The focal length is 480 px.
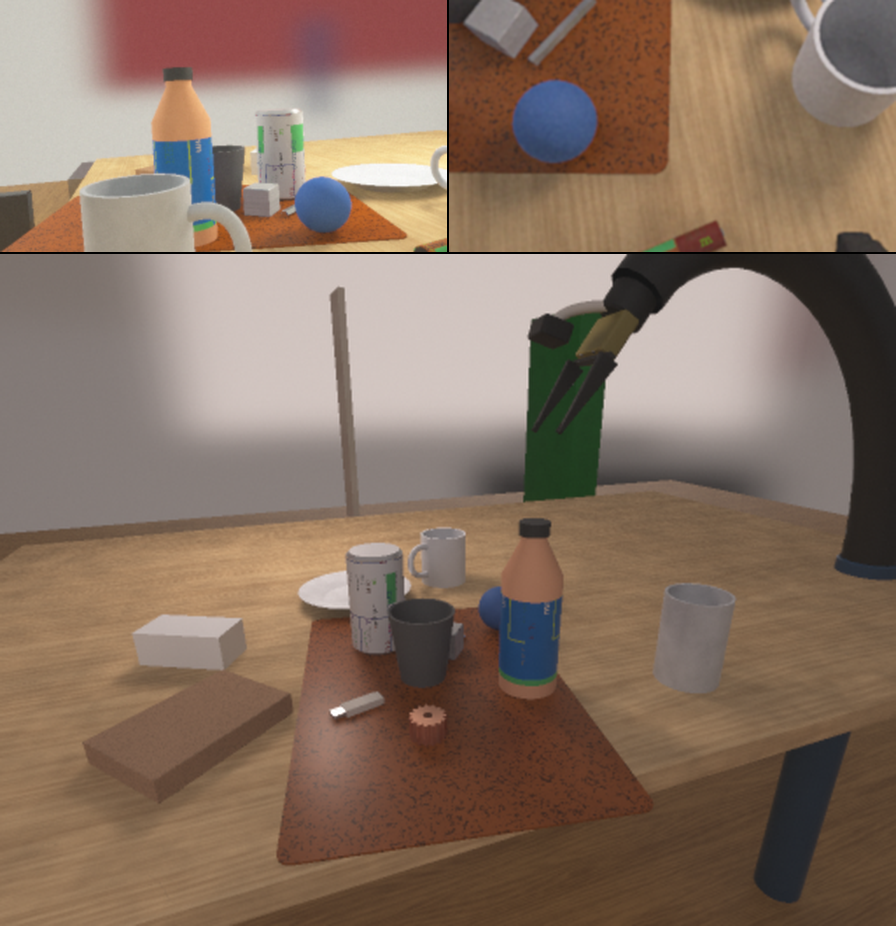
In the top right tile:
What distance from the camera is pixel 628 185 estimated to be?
354 millimetres

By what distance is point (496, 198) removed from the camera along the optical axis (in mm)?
359

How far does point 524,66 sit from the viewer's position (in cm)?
38.0

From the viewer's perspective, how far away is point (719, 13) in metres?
0.38

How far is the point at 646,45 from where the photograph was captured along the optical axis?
377 millimetres

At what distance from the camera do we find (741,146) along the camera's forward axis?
1.165ft

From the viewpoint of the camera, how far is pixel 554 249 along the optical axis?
0.35m

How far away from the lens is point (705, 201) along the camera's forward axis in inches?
13.69

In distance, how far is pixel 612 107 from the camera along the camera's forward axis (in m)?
0.37
